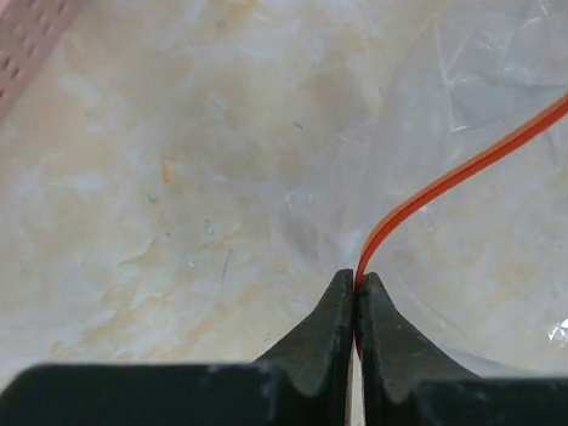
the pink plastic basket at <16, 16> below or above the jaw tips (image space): Above
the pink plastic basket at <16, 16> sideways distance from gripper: Left by 6.3 in
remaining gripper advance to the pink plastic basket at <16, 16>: 5.2 in
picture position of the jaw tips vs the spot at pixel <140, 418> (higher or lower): Higher
